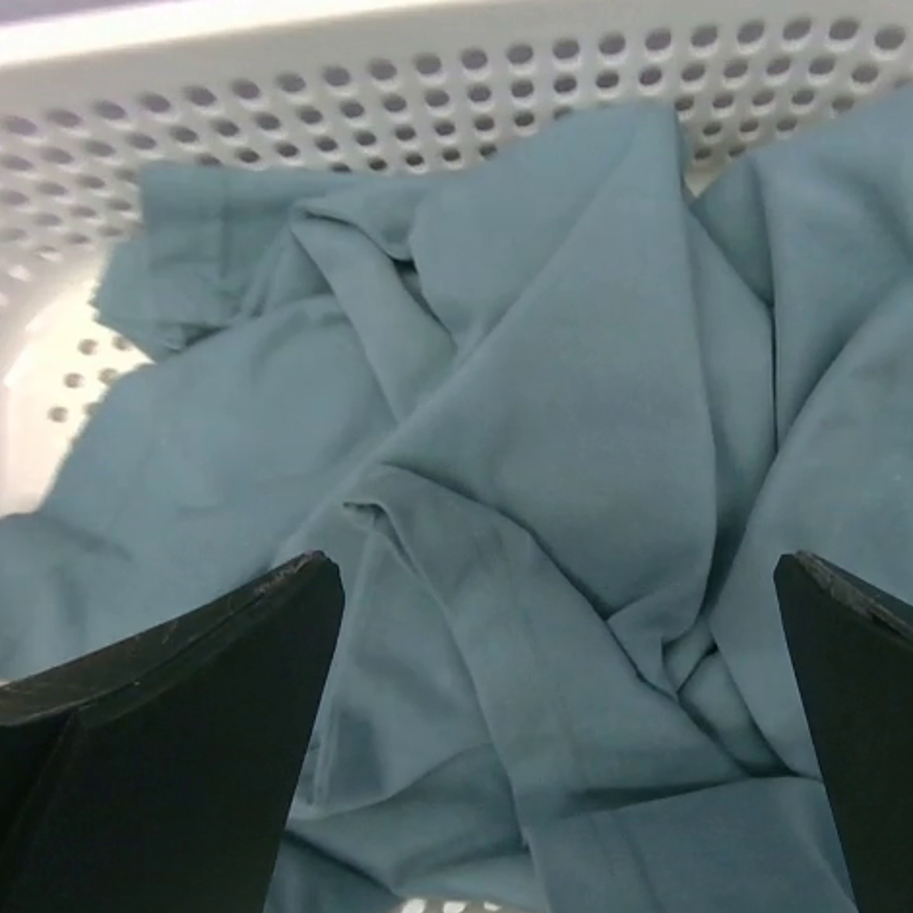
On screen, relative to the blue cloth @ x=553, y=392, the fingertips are lower.
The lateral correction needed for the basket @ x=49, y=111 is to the left.
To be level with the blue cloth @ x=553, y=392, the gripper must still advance 0.063 m.
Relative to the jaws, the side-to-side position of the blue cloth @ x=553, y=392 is 0.001 m to the left.
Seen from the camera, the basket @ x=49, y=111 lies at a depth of 0.185 m.
